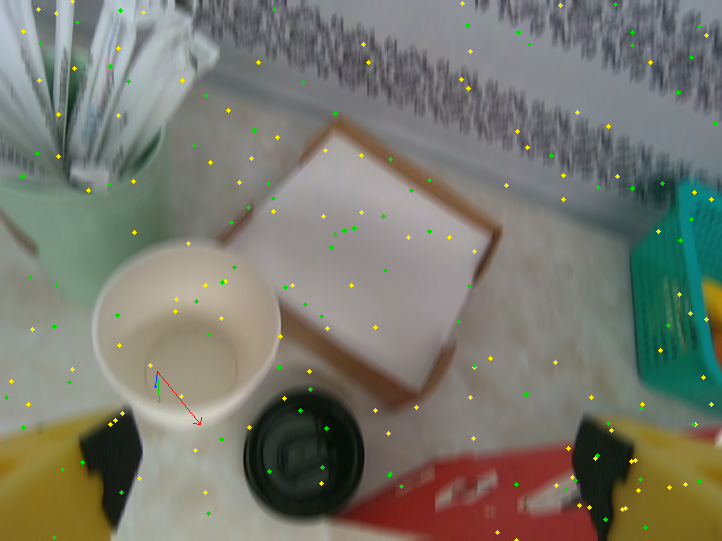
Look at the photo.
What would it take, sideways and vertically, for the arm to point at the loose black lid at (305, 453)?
3.9 cm left, then 19.9 cm down
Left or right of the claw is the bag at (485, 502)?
right
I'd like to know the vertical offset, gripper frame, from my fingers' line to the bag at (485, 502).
13.0 cm down
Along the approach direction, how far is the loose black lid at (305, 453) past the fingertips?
17.3 cm
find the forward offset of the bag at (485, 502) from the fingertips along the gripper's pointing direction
8.1 cm
